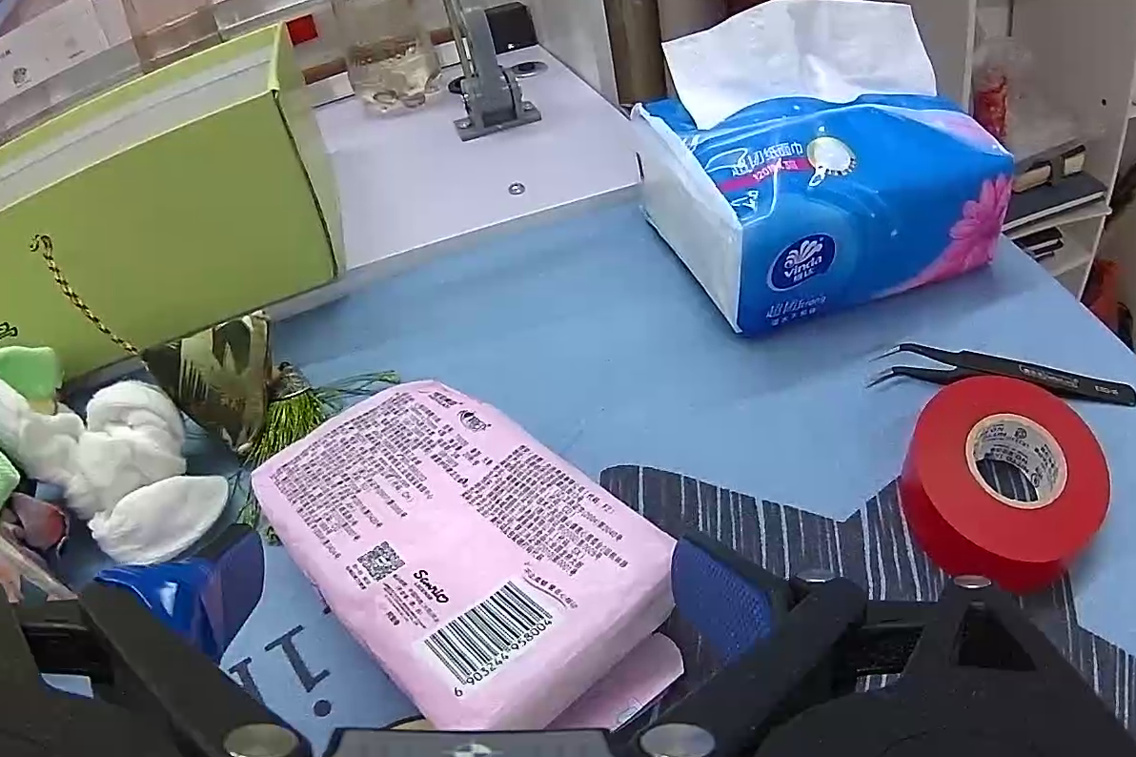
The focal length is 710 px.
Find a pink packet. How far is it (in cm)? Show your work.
Pixel: (462, 559)
Endpoints: (357, 640), (560, 458)
Size in pixels = √((560 − 357)² + (640 − 458)²) = 273 px
Physical size ≈ 6.9 cm
Distance = focal length × physical size ÷ size in pixels = 710 × 6.9 ÷ 273 = 17.9 cm
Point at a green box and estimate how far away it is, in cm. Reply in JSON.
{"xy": [100, 254], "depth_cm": 26.9}
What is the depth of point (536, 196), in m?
0.329
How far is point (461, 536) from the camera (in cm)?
17.1
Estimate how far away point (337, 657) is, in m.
0.192
